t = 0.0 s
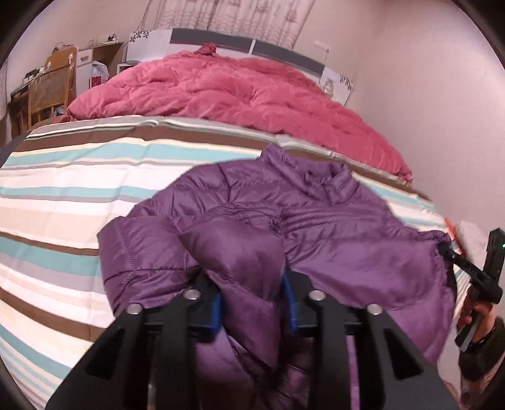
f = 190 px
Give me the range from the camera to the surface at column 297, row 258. 167 millimetres.
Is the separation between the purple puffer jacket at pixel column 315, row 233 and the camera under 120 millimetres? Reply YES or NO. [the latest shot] NO.
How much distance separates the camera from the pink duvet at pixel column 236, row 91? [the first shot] 642 millimetres.
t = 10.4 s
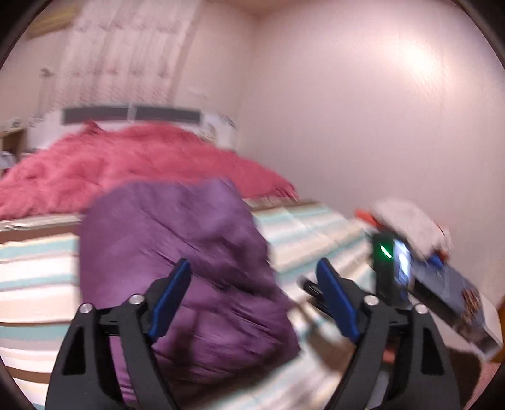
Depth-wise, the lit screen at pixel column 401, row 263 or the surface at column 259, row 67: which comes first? The lit screen at pixel column 401, row 263.
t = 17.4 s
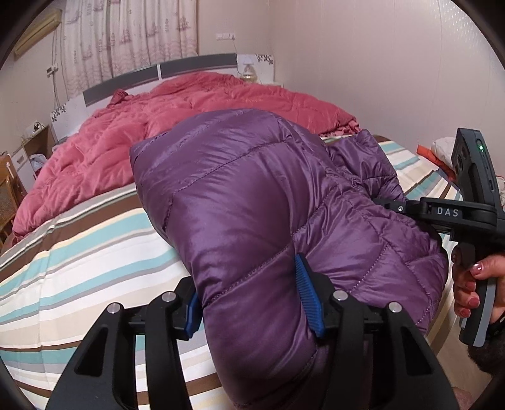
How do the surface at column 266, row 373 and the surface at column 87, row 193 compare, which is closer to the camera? The surface at column 266, row 373.
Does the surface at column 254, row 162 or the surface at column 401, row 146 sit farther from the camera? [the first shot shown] The surface at column 401, row 146.
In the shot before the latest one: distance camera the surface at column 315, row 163 1608 millimetres.
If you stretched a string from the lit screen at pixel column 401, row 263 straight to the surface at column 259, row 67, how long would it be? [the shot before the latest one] 2644 millimetres.
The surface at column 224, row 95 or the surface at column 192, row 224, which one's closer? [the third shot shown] The surface at column 192, row 224.
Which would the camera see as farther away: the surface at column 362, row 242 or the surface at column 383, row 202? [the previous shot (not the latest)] The surface at column 383, row 202.
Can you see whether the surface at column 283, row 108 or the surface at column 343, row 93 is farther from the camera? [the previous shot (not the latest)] The surface at column 283, row 108.
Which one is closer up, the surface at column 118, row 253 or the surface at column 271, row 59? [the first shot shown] The surface at column 118, row 253.
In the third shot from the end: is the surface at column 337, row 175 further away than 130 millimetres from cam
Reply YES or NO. YES.
